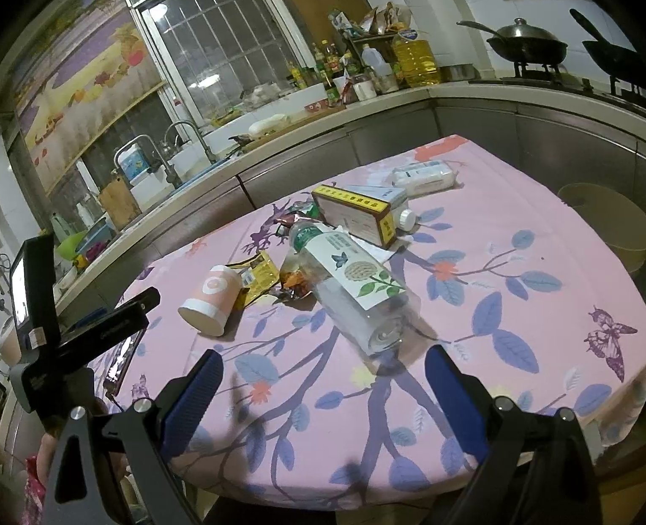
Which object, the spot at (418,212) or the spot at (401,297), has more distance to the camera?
The spot at (418,212).
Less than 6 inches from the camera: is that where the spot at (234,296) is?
no
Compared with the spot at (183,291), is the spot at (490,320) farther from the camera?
no
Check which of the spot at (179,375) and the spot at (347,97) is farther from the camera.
My answer is the spot at (347,97).
